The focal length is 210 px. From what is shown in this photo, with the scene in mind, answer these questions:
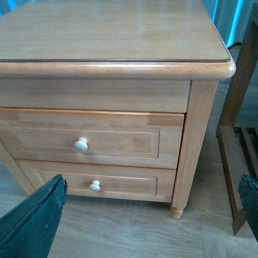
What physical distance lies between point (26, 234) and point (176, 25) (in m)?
0.41

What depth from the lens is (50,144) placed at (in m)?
0.44

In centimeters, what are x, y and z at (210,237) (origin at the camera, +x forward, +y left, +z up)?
(58.2, -22.6, -29.9)

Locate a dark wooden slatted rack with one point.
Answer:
(236, 161)

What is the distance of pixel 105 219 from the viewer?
640 millimetres

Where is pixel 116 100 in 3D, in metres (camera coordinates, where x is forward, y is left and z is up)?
(0.344, 0.019, 0.045)

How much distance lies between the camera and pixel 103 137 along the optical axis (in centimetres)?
40.3

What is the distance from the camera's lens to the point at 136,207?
0.66m

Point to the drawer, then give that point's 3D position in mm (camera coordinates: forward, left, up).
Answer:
(87, 137), at (408, 79, -16)

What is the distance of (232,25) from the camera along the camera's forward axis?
1295 millimetres

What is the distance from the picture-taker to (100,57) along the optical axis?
11.92 inches

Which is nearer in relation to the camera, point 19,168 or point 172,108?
point 172,108

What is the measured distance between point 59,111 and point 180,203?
0.38m

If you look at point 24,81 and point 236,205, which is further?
point 236,205

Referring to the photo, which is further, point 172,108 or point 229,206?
point 229,206

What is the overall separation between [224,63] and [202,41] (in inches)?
2.76

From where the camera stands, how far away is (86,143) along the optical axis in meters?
0.41

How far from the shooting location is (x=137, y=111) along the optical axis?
357 mm

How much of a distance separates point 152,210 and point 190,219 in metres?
0.11
